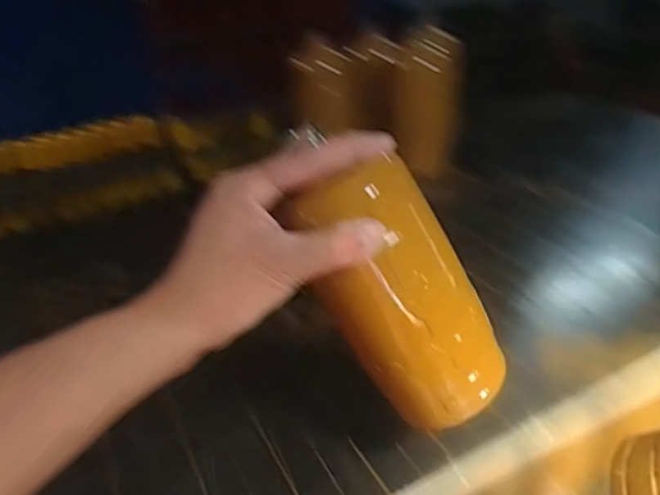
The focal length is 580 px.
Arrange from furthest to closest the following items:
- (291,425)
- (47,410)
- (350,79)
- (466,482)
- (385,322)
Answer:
(350,79)
(291,425)
(466,482)
(385,322)
(47,410)

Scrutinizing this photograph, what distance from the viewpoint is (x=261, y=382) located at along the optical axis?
1.517ft

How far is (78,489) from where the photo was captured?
40.6 centimetres

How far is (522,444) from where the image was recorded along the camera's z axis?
1.342 ft

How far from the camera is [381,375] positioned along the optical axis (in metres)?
0.34

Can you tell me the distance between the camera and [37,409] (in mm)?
271

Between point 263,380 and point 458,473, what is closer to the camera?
point 458,473

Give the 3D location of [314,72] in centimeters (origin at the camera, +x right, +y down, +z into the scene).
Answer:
(-2.0, -23.0, 76.7)

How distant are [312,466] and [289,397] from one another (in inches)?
2.16

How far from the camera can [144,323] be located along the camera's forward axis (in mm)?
284

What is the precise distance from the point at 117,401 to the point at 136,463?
14.8 centimetres

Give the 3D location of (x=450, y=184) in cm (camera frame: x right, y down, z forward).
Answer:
(18.1, -9.4, 87.2)

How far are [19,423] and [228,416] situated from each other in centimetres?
19.3

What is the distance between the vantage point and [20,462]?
27.0 cm

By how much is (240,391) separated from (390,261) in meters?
0.21

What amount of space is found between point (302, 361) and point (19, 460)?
0.24 m

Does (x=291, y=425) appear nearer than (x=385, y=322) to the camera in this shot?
No

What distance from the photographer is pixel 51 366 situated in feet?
0.90

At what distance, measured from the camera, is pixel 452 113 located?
854mm

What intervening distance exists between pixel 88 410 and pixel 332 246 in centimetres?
14.1

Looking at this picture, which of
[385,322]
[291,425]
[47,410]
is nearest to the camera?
[47,410]

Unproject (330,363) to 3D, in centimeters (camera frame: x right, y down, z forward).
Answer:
(0.0, 9.6, 48.5)

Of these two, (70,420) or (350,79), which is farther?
(350,79)
